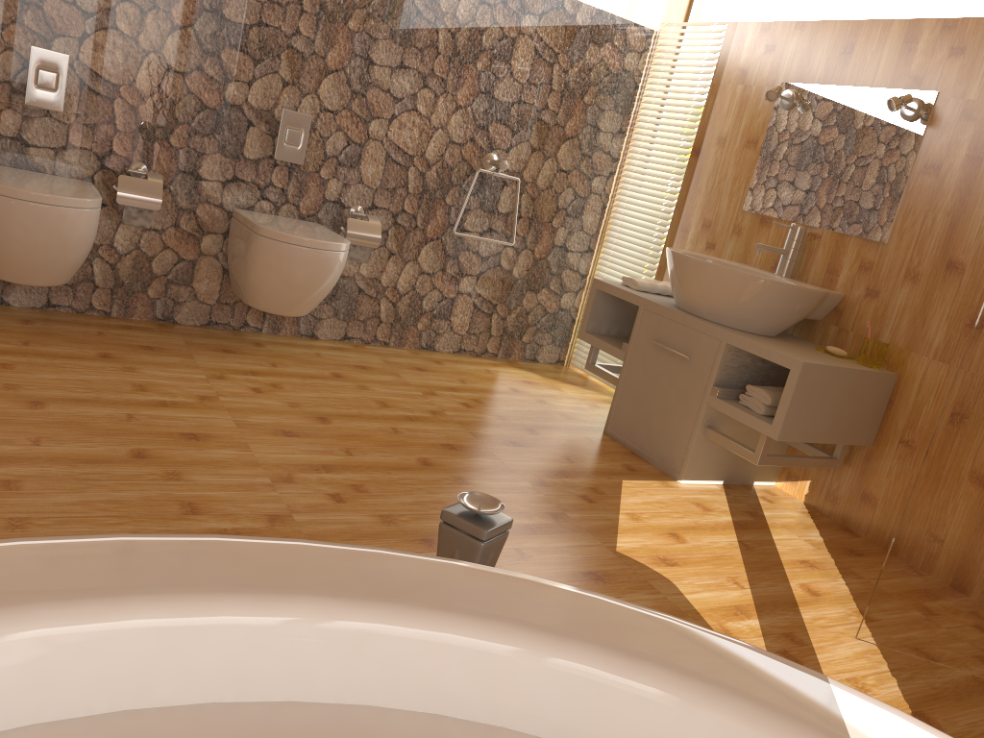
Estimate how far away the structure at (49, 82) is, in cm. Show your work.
Edges: (50, 50), (43, 108)
Actual size ~ 20.4 cm
Size in the image = sqrt((50 - 43)**2 + (108 - 50)**2) = 58 px
Focal length ~ 850 px
Distance = focal length * actual size / size in the image = 850 * 20.4 / 58 = 299.0 cm
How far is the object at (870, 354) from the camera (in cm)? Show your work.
Edges: (876, 339), (867, 366)
Actual size ~ 9.8 cm
Size in the image = sqrt((876 - 867)**2 + (366 - 339)**2) = 28 px
Distance = focal length * actual size / size in the image = 850 * 9.8 / 28 = 297.5 cm
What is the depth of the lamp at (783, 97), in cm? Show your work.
Edges: (765, 97), (798, 97)
Actual size ~ 12.9 cm
Size in the image = 798 - 765 = 33 px
Distance = focal length * actual size / size in the image = 850 * 12.9 / 33 = 332.3 cm
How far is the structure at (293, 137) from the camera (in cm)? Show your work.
Edges: (298, 111), (288, 162)
Actual size ~ 20.8 cm
Size in the image = sqrt((298 - 288)**2 + (162 - 111)**2) = 52 px
Distance = focal length * actual size / size in the image = 850 * 20.8 / 52 = 340.0 cm
